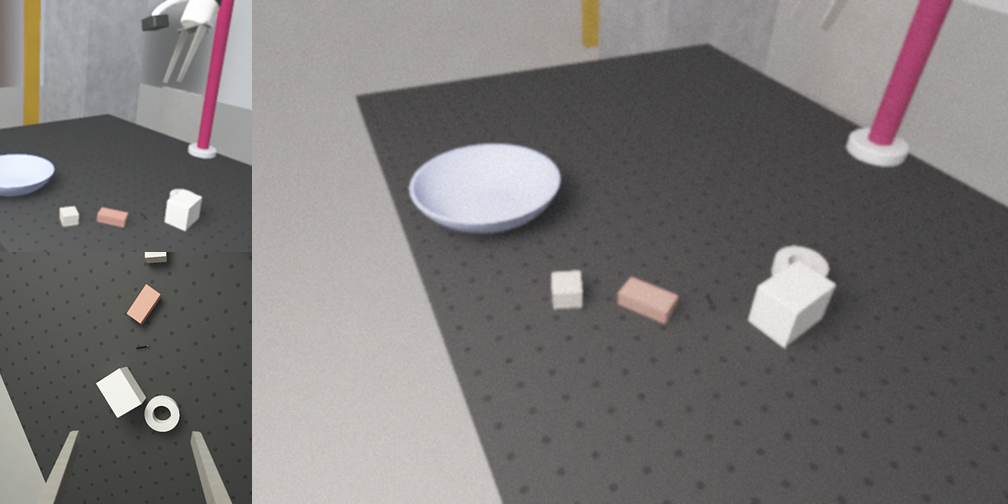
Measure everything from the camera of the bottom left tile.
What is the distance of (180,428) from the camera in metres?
0.375

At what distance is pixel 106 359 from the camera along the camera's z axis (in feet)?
1.291

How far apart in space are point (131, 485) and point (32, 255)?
0.464 meters

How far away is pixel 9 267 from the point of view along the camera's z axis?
16.51 inches

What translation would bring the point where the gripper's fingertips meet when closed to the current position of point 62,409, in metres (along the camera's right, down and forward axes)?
(-0.127, 0.033, 0.323)

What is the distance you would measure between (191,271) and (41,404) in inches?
14.40

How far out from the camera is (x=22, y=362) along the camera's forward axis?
436 millimetres

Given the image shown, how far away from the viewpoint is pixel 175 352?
36.3cm

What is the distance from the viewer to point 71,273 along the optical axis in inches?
15.43

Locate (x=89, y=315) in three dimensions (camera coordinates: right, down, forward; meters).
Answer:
(-0.064, -0.111, 0.392)

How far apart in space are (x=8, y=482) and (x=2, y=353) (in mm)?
1146

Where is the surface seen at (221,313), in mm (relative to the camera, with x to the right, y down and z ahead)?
(154, -105, 338)

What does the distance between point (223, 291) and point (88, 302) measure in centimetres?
22.9

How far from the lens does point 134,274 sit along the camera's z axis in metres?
0.365

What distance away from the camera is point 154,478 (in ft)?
1.303

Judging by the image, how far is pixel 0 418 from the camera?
124.9 centimetres

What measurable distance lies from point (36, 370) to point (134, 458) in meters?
0.252

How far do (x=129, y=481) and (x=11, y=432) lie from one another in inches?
41.38

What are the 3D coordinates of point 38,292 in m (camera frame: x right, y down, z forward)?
(-0.161, -0.157, 0.411)
